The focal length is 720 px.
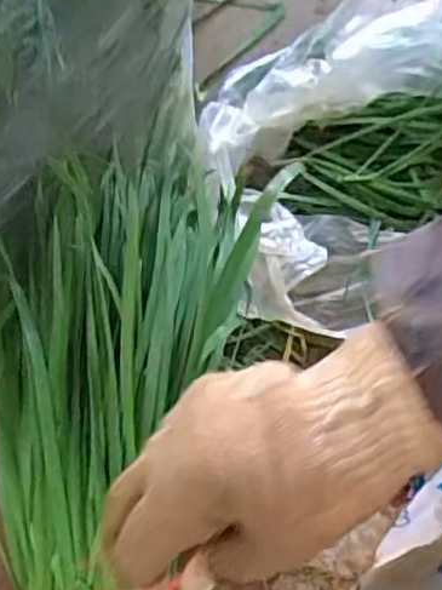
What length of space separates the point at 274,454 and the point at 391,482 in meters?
0.045

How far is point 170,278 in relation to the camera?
0.470 meters

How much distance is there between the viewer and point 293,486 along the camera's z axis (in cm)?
26.3

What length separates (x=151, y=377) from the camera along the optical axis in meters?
0.421

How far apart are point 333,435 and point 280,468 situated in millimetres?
23

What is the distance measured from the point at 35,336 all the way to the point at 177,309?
9.4 cm

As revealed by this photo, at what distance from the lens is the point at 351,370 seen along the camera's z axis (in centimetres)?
28.1

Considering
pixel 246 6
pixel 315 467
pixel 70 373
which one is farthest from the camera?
pixel 246 6

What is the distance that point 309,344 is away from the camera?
0.773 m

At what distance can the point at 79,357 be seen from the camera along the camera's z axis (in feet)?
1.391

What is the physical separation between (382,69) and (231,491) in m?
0.663

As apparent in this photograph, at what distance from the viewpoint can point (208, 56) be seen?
970 millimetres

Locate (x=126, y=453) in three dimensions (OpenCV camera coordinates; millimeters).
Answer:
(-51, 86, 386)

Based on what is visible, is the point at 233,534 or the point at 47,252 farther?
the point at 47,252

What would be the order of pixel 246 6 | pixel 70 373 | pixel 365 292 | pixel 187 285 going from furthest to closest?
pixel 246 6 → pixel 365 292 → pixel 187 285 → pixel 70 373

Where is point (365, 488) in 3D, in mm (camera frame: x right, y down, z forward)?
(53, 71, 266)

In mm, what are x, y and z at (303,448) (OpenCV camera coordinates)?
(30, 56, 265)

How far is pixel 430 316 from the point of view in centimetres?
26.0

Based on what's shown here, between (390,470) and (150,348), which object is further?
(150,348)

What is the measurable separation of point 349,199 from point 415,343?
1.856 ft

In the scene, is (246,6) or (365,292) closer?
(365,292)

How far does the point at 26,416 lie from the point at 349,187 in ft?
1.604

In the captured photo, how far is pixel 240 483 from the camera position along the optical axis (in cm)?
26.2
